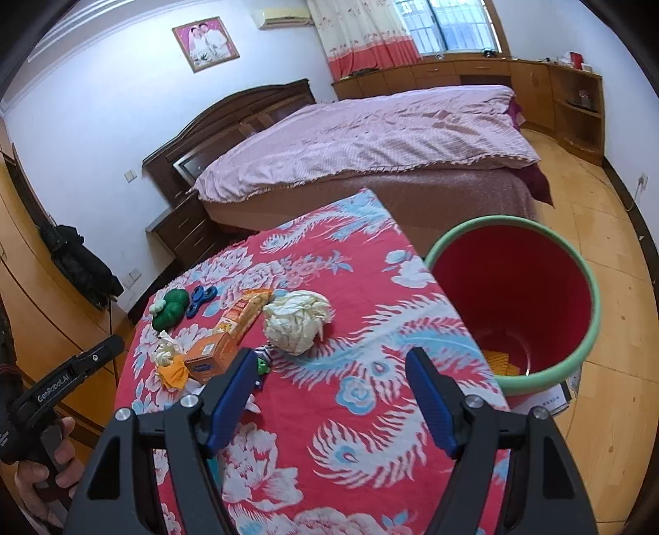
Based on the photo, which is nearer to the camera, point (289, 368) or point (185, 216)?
point (289, 368)

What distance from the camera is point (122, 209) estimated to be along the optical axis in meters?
1.406

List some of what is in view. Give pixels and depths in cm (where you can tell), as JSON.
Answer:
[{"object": "red floral tablecloth", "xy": [370, 411], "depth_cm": 18.5}, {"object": "green toy", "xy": [169, 309], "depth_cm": 37.6}, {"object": "blue fidget spinner", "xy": [202, 298], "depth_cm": 39.1}, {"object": "pink-covered bed", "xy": [370, 131]}]

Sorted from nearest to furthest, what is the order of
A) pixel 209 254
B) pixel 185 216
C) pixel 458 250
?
pixel 458 250 → pixel 185 216 → pixel 209 254

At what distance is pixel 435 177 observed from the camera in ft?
2.017

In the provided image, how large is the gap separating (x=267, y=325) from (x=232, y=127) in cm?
235.7

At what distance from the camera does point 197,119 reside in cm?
160.0

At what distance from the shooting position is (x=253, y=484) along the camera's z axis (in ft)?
0.544

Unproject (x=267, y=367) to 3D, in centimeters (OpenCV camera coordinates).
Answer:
(-6.6, 8.5, 24.9)

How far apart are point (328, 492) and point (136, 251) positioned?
2.158 m

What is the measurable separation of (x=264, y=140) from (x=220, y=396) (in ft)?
6.652

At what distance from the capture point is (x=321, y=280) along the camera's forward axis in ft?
1.048

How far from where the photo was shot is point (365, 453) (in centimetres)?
16.2

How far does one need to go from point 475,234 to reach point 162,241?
1823mm

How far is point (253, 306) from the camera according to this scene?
31.3 centimetres

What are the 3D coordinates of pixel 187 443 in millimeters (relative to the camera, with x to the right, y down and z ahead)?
(-41, 44, 53)

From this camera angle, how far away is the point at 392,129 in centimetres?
88.2

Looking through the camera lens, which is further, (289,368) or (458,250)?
(458,250)
